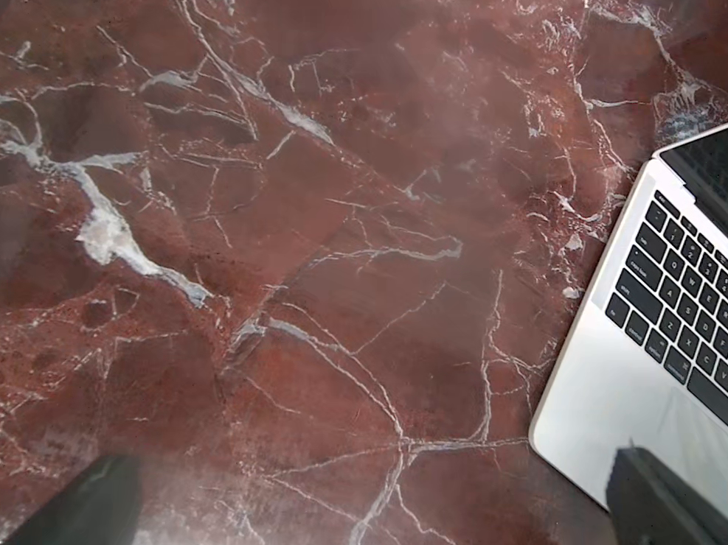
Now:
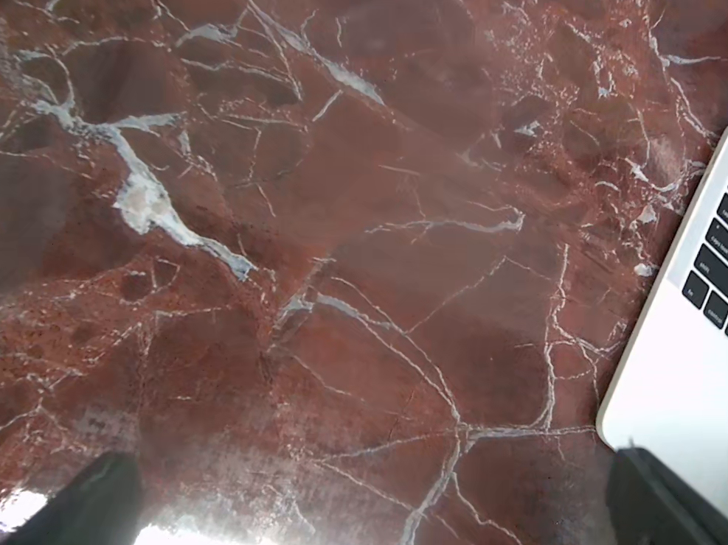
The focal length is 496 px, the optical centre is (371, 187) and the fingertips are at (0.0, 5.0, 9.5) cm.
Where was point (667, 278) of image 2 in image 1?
[592, 300]
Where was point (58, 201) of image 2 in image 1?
[24, 234]
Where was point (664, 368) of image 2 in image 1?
[593, 382]
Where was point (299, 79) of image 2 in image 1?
[255, 121]
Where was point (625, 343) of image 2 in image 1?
[554, 360]
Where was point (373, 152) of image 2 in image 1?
[323, 187]
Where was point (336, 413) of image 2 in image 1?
[286, 430]
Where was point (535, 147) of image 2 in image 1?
[472, 182]
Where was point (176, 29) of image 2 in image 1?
[140, 75]
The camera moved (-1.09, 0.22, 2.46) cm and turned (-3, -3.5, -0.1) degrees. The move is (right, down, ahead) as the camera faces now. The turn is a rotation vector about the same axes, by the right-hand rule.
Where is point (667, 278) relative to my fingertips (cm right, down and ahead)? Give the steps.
Same point in image 1: (592, 300)
Lens distortion: small
Corrected for the turn = (592, 300) rotated by (3, 3.5, 0.1) degrees = (627, 276)
Shift in x = 627 - 667 = -40 px
Pixels from centre = 627 - 371 = 256 px
Depth = (focal length · move right - pixels from centre · move ahead) / shift = (496 · (-1.09) - 256 · 2.46) / (-40) = (-540.64 - 629.76) / (-40) = -1170.4 / (-40) = 29.3 cm
Right of the camera ≈ 17.6 cm
Down from the camera ≈ 5.0 cm
Offset = (right, down, depth) - fingertips = (17.6, 5.0, 29.3) - (0.0, 5.0, 9.5) = (17.6, 0.0, 19.8) cm
Would closing now pinch that exact spot? no
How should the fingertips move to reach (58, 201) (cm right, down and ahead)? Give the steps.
Same point in image 1: (24, 234)
Lens distortion: small
Corrected for the turn = (24, 234) rotated by (3, 3.5, 0.1) degrees = (68, 206)
Shift in x = 68 - 58 = 10 px
Pixels from centre = 68 - 371 = -303 px
Depth = (focal length · move right - pixels from centre · move ahead) / shift = (496 · (-1.09) - (-303) · 2.46) / 10 = (-540.64 - (-745.38)) / 10 = 204.74 / 10 = 20.5 cm
Right of the camera = (x - centre x) · depth / focal length = (58 - 371) · 20.5 / 496 = -12.9 cm
Down from the camera = (y - centre y) · depth / focal length = (201 - 187) · 20.5 / 496 = 0.6 cm
Offset = (right, down, depth) - fingertips = (-12.9, 0.6, 20.5) - (0.0, 5.0, 9.5) = (-12.9, -4.4, 11.0) cm
Would closing now pinch that exact spot? no
